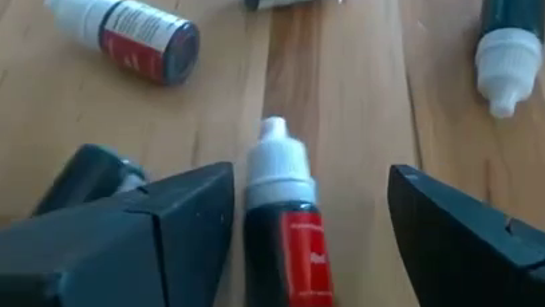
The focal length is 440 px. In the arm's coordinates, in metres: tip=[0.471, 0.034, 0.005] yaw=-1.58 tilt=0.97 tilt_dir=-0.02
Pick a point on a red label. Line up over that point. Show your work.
Red label: pixel (127, 31)
Where the gripper would land: (316, 182)
Error right in the picture ≈ -0.051 m
Error up in the picture ≈ 0.040 m
Picture right, in the arm's axes = (cos(yaw), sin(yaw)) = (cos(-1.58), sin(-1.58)) = (-0.009, -1.000)
Picture up, in the arm's axes = (-sin(yaw), cos(yaw)) = (1.000, -0.009)
Move = error right × picture right + error up × picture up = -0.051 × (-0.009, -1.000) + 0.040 × (1.000, -0.009) = (0.040, 0.051) m
Goal = tip + move = (0.471, 0.034) + (0.040, 0.051) = (0.511, 0.085) m
Length of the move = √(0.040² + 0.051²) = 0.065 m
Lined up before the move (within 0.02 m)? 0.065 ≥ 0.02, so no
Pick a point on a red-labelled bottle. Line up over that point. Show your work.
Red-labelled bottle: pixel (284, 229)
Where the gripper would land: (316, 182)
Error right in the picture ≈ -0.008 m
Error up in the picture ≈ -0.014 m
Picture right, in the arm's axes = (cos(yaw), sin(yaw)) = (cos(-1.58), sin(-1.58)) = (-0.009, -1.000)
Picture up, in the arm's axes = (-sin(yaw), cos(yaw)) = (1.000, -0.009)
Move = error right × picture right + error up × picture up = -0.008 × (-0.009, -1.000) + (-0.014) × (1.000, -0.009) = (-0.014, 0.008) m
Goal = tip + move = (0.471, 0.034) + (-0.014, 0.008) = (0.457, 0.042) m
Length of the move = √((-0.014)² + 0.008²) = 0.016 m
Lined up before the move (within 0.02 m)? 0.016 < 0.02, so yes
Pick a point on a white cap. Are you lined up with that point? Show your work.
White cap: pixel (508, 40)
Where the gripper would land: (316, 182)
Error right in the picture ≈ 0.060 m
Error up in the picture ≈ 0.045 m
Picture right, in the arm's axes = (cos(yaw), sin(yaw)) = (cos(-1.58), sin(-1.58)) = (-0.009, -1.000)
Picture up, in the arm's axes = (-sin(yaw), cos(yaw)) = (1.000, -0.009)
Move = error right × picture right + error up × picture up = 0.060 × (-0.009, -1.000) + 0.045 × (1.000, -0.009) = (0.044, -0.060) m
Goal = tip + move = (0.471, 0.034) + (0.044, -0.060) = (0.515, -0.026) m
Length of the move = √(0.044² + (-0.060)²) = 0.074 m
Lined up (within 0.02 m)? 0.074 ≥ 0.02, so no
